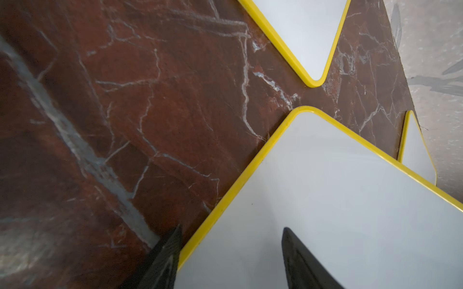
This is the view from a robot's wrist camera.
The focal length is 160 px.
Prompt: Is the yellow-rimmed whiteboard near column 301, row 25 left or right of the robot hand?
Response: Right.

Prompt: What distance along the pointing axis separates the jaws from the yellow-rimmed whiteboard near column 301, row 25? Measure in centimeters.
Response: 11.9 cm.

Prompt: For the hand to aim right at the yellow-rimmed whiteboard near column 301, row 25, up or down according to its camera?
Response: Up.

